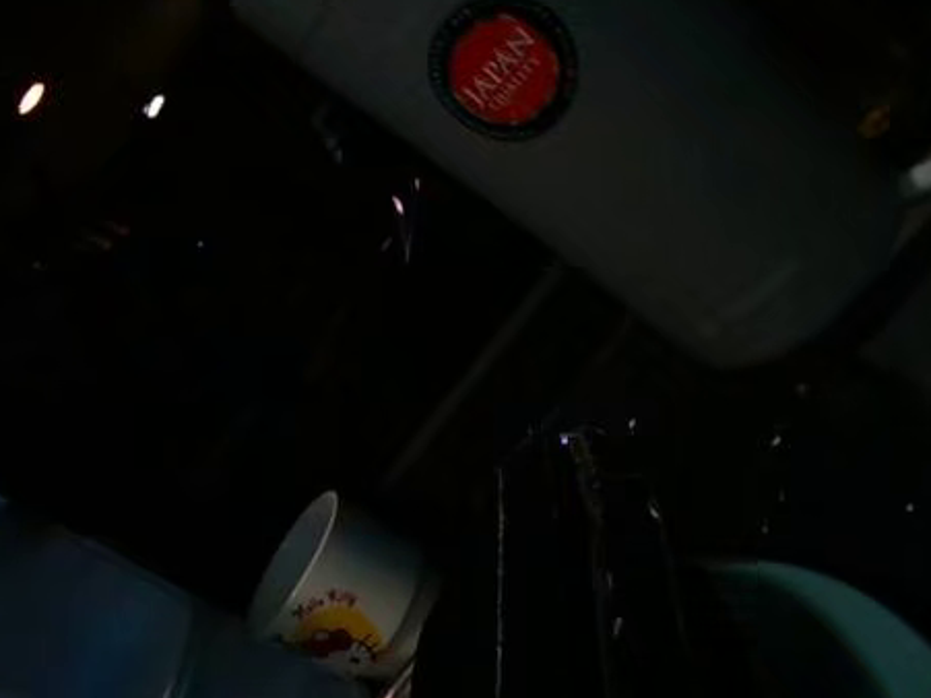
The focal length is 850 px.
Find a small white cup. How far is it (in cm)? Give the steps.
Pixel: (339, 587)
Endpoints: (317, 660), (375, 523)
Apparent size = √((375 - 317)² + (660 - 523)²) = 149 px
Actual size ≈ 7.6 cm
Distance = focal length × actual size / apparent size = 850 × 7.6 / 149 = 43.4 cm
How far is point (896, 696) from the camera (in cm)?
19.1
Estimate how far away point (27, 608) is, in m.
0.376
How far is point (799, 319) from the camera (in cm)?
35.2
